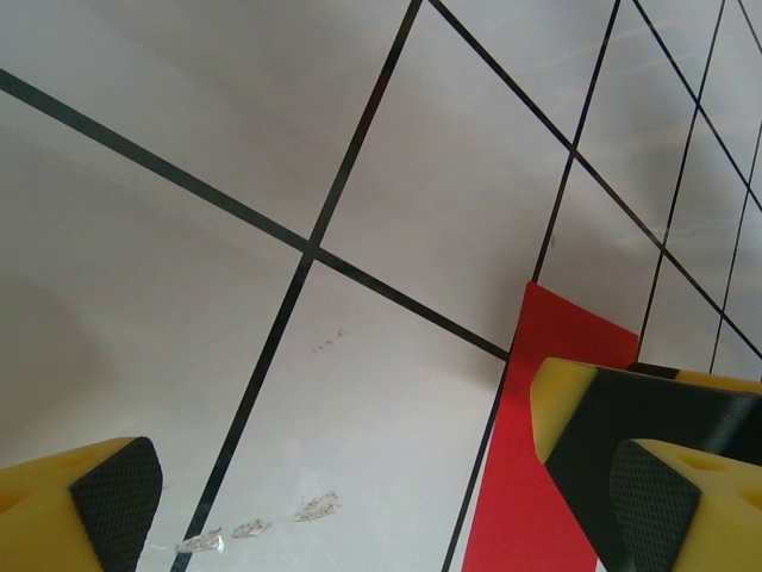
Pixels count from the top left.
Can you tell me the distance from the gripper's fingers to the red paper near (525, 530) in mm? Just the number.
144
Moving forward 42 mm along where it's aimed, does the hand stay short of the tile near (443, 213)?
yep
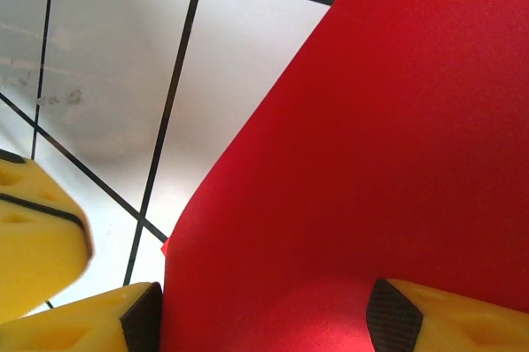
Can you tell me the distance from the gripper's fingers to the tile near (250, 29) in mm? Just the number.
79
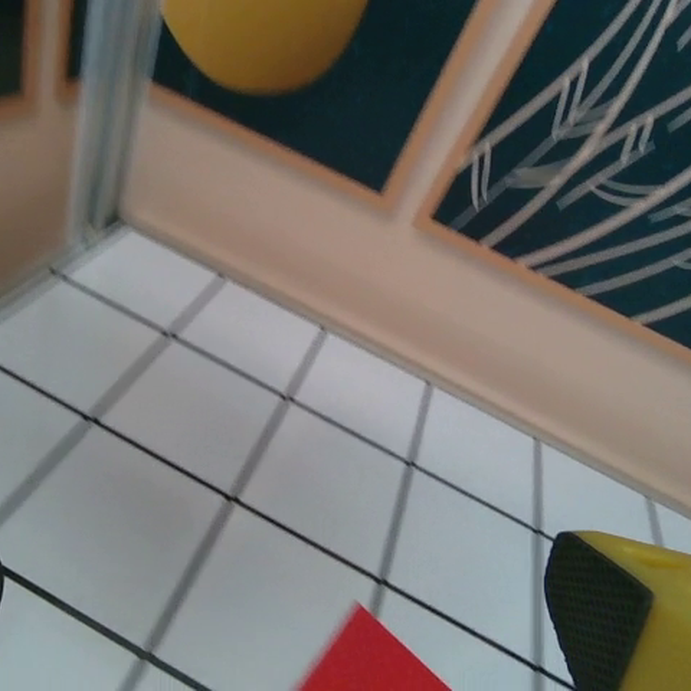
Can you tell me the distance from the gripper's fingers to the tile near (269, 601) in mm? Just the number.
232
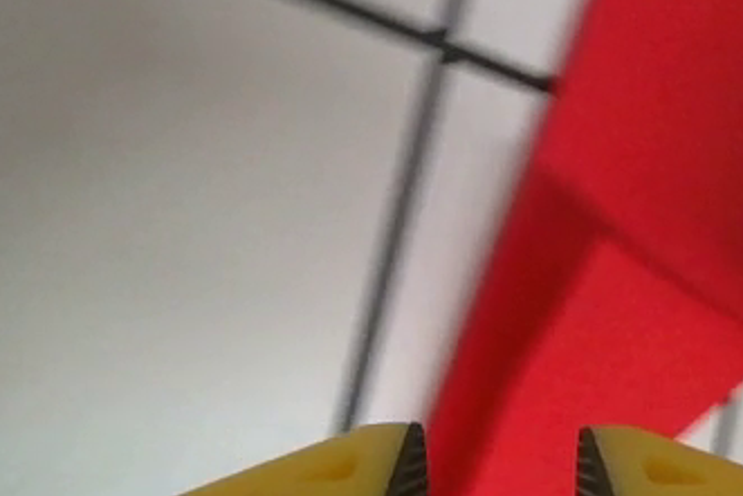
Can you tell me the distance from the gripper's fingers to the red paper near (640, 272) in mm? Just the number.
99
